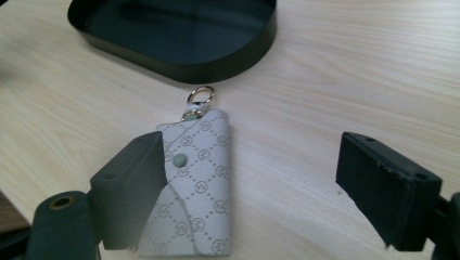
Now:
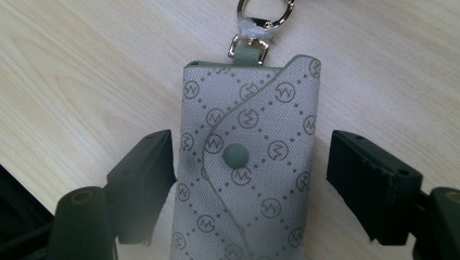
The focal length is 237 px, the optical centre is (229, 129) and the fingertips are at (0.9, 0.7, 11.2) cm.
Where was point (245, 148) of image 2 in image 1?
[185, 155]
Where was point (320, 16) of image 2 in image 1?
[231, 98]
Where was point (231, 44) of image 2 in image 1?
[183, 115]
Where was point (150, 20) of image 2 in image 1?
[140, 113]
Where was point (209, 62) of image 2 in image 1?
[171, 125]
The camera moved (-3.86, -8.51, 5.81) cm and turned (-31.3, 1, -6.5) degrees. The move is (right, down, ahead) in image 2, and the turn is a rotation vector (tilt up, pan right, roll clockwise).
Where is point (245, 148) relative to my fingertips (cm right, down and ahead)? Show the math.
In image 1: (185, 155)
Lens distortion: small
Corrected for the turn = (185, 155) rotated by (31.3, -1, 6.5) degrees = (181, 12)
Disparity in y = 12 − 148 = -136 px
Pixels from centre = 12 − 129 = -117 px
Depth = (focal length × move down − pixels from centre × move ahead) / disparity = (237 × (-8.51) − (-117) × 5.81) / (-136) = (-2016.87 − (-679.77)) / (-136) = -1337.1 / (-136) = 9.8 cm
Right of the camera = (x − centre x) × depth / focal length = (245 − 229) × 9.8 / 237 = 0.7 cm
Down from the camera = (y − centre y) × depth / focal length = (148 − 129) × 9.8 / 237 = 0.8 cm
From the fingertips = (right, down, depth) − fingertips = (0.7, 0.8, 9.8) − (0.9, 0.7, 11.2) = (-0.2, 0.1, -1.4) cm
If I closed now, would that point be between the fingertips? yes
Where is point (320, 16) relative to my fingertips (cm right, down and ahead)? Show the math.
In image 1: (231, 98)
Lens distortion: small
Corrected for the turn = (231, 98) rotated by (31.3, -1, 6.5) degrees = (240, -60)
Disparity in x = 240 − 320 = -80 px
Pixels from centre = 240 − 229 = 11 px
Depth = (focal length × move right − pixels from centre × move ahead) / disparity = (237 × (-3.86) − 11 × 5.81) / (-80) = (-914.82 − 63.91) / (-80) = -978.73 / (-80) = 12.2 cm
Right of the camera = (x − centre x) × depth / focal length = (320 − 229) × 12.2 / 237 = 4.7 cm
Down from the camera = (y − centre y) × depth / focal length = (16 − 129) × 12.2 / 237 = -5.8 cm
From the fingertips = (right, down, depth) − fingertips = (4.7, -5.8, 12.2) − (0.9, 0.7, 11.2) = (3.8, -6.5, 1.0) cm
If I closed now, would that point be between the fingertips? no
